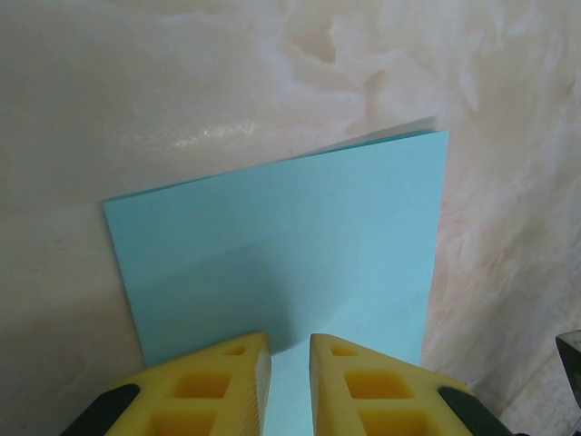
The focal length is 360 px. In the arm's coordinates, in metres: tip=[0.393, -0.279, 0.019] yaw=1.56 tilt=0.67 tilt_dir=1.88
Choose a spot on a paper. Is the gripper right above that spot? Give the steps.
Paper: pixel (293, 249)
Spot straight below the gripper: (279, 344)
Gap right in the image ~ 0.004 m
Gap up in the image ~ 0.026 m
Image right, in the arm's axes = (cos(yaw), sin(yaw)) = (cos(1.56), sin(1.56)) = (0.011, 1.000)
Image up, in the arm's axes = (-sin(yaw), cos(yaw)) = (-1.000, 0.011)
Move = gap right * image right + gap up * image up = 0.004 * (0.011, 1.000) + 0.026 * (-1.000, 0.011) = (-0.026, 0.004) m
New position = tip + move = (0.393, -0.279) + (-0.026, 0.004) = (0.367, -0.275) m
Distance to move = sqrt((-0.026)**2 + 0.004**2) = 0.026 m
Lined up (within 0.02 m)? 0.026 >= 0.02, so no
